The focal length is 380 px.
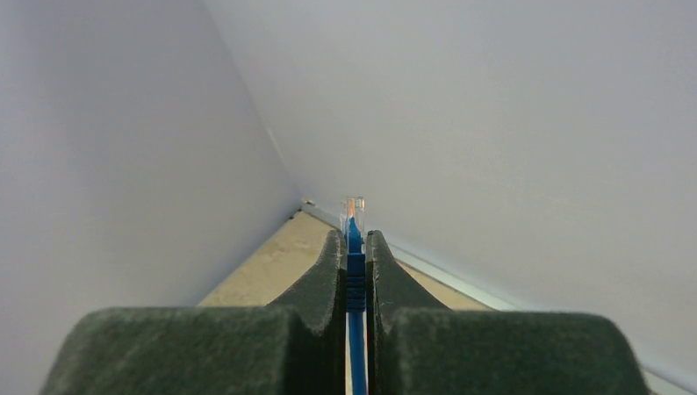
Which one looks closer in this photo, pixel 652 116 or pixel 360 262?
pixel 360 262

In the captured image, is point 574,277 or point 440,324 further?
point 574,277

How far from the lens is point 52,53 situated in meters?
0.561

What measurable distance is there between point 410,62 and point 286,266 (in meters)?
0.527

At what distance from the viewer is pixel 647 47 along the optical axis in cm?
27.8

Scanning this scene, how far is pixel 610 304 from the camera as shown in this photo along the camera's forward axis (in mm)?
466

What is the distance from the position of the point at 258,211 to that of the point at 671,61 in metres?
0.795

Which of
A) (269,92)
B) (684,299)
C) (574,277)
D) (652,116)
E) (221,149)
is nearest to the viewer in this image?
(652,116)

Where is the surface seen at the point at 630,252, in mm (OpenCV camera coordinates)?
(305, 59, 397)

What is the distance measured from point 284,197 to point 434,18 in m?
0.642

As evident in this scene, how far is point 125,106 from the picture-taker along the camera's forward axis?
0.648 metres

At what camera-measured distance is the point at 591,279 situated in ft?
1.515

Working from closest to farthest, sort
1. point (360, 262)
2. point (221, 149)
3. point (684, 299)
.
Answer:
point (360, 262) < point (684, 299) < point (221, 149)

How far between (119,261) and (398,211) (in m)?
0.528

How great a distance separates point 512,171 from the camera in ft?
1.463

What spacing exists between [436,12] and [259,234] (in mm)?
689

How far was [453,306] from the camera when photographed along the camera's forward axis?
0.637 metres

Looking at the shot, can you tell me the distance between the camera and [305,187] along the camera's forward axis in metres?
0.932

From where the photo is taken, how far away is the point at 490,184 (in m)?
0.486

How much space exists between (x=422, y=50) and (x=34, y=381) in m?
0.843

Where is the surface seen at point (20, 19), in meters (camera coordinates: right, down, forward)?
(-0.445, -0.241, 0.529)

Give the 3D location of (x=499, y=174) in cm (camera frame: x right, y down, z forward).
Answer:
(18.6, -2.9, 46.4)
